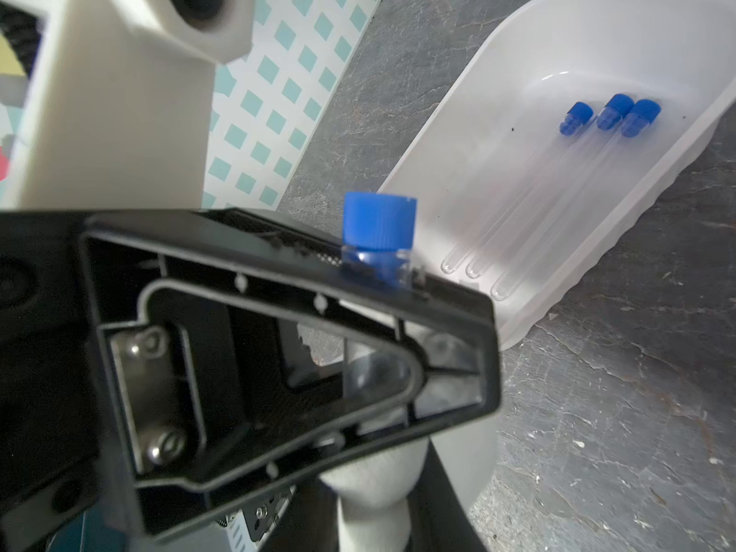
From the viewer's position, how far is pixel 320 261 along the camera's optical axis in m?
0.063

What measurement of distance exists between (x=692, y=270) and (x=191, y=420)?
0.263 m

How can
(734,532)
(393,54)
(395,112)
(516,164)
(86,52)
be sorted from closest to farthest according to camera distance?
(86,52) → (734,532) → (516,164) → (395,112) → (393,54)

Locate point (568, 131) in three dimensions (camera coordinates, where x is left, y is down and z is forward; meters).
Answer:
(-0.160, -0.108, 0.244)

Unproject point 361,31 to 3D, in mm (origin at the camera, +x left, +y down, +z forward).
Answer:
(13, -442, 587)

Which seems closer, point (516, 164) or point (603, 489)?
point (603, 489)

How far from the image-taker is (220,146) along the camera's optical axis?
53.1cm

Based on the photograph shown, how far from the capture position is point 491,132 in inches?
11.12

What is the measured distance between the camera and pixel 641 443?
0.180 metres

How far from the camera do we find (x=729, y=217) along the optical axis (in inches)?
7.05

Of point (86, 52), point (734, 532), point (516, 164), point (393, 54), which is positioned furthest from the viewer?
point (393, 54)

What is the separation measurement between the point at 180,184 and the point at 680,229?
0.888ft

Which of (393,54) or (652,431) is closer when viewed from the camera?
(652,431)

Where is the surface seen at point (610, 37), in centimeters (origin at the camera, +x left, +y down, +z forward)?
(-16.5, -15.1, 20.5)

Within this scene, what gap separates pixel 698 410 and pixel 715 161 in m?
0.140

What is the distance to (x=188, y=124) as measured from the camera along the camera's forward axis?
9.0 cm

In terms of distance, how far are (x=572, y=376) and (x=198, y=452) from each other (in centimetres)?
22.6

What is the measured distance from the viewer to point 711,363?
0.171m

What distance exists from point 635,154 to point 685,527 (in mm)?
208

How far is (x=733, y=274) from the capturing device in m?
0.173

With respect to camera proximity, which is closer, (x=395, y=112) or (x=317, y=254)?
(x=317, y=254)

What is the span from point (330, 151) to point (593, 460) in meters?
0.457

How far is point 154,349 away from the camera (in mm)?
64
